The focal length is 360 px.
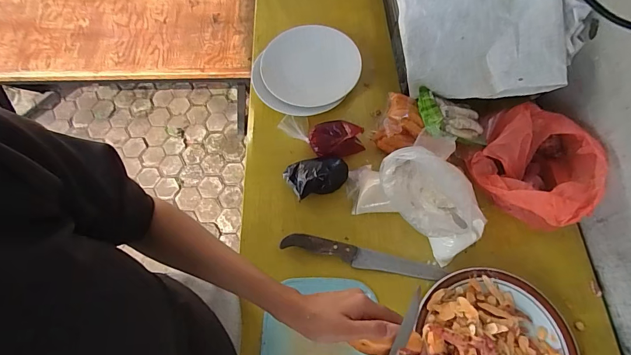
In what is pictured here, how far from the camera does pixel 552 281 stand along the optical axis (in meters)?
0.62

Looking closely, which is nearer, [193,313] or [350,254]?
[193,313]

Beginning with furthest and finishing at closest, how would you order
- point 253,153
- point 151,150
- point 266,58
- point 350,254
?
point 151,150 > point 266,58 > point 253,153 > point 350,254

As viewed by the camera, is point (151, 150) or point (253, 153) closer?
point (253, 153)

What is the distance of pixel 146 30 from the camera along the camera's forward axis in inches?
45.45

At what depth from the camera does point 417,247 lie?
2.070 ft

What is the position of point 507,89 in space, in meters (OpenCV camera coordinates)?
(0.336, -0.155, 0.638)

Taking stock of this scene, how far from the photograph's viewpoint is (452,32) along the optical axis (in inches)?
25.89

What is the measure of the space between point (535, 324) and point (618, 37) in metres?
0.46

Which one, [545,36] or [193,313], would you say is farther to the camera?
[545,36]

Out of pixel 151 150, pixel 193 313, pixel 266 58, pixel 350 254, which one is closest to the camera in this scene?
pixel 193 313

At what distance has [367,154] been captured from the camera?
0.70 metres

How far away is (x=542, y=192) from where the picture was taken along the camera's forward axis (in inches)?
22.46

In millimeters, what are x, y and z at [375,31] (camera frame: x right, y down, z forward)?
(136, -328, 819)

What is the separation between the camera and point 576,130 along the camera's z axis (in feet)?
2.05

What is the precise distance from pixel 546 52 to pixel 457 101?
0.518 ft

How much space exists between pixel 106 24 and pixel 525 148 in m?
1.26

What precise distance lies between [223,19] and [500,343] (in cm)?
112.3

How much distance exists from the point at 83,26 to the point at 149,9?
0.22m

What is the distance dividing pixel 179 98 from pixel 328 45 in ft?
3.70

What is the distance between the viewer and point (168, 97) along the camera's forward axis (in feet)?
5.51

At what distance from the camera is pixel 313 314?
0.36m

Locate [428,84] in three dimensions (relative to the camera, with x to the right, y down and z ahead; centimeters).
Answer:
(20.6, -16.9, 66.2)
